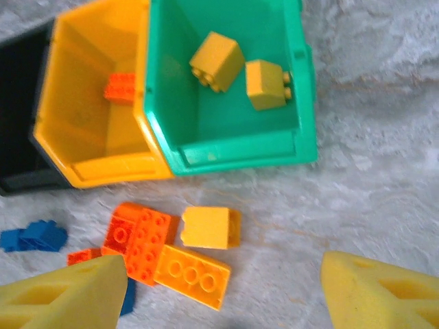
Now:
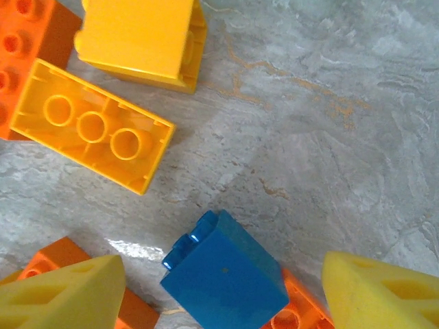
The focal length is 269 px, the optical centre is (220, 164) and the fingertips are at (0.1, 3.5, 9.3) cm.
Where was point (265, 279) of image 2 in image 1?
out of view
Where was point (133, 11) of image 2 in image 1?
[204, 220]
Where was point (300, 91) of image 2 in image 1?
[296, 237]
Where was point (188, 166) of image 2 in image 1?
[243, 289]
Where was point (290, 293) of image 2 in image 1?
out of view
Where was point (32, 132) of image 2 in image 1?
[163, 281]
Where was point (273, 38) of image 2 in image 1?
[275, 211]
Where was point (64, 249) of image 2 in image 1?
out of view
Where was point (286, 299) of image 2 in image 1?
out of view
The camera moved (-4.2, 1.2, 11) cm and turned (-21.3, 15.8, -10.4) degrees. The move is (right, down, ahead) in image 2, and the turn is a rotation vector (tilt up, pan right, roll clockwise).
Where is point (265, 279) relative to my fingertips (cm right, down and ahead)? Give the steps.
Same point in image 1: out of view, so can't triangulate
Depth ≈ 10.4 cm
Right of the camera = (x - centre x) × depth / focal length = (265 - 220) × 10.4 / 269 = 1.7 cm
Down from the camera = (y - centre y) × depth / focal length = (279 - 164) × 10.4 / 269 = 4.4 cm
From the fingertips = (right, down, depth) - fingertips = (1.7, 4.4, 10.4) - (0.1, 3.5, 9.3) = (1.6, 0.9, 1.1) cm
If I closed now, would that point be between the fingertips? maybe
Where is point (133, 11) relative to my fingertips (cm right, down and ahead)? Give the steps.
Same point in image 1: (204, 220)
Lens distortion: small
Corrected for the turn = (204, 220) rotated by (21.3, -15.8, 10.4) degrees = (125, 108)
Shift in y = 108 - 11 = 97 px
Pixels from centre = 108 - 164 = -56 px
Depth = (focal length × move down - pixels from centre × move ahead) / shift = (269 × 1.2 - (-56) × 11) / 97 = (322.8 - (-616)) / 97 = 938.8 / 97 = 9.7 cm
Right of the camera = (x - centre x) × depth / focal length = (133 - 220) × 9.7 / 269 = -3.1 cm
Down from the camera = (y - centre y) × depth / focal length = (11 - 164) × 9.7 / 269 = -5.5 cm
From the fingertips = (right, down, depth) - fingertips = (-3.1, -5.5, 9.7) - (0.1, 3.5, 9.3) = (-3.2, -9.0, 0.4) cm
If I closed now, would that point be between the fingertips? no
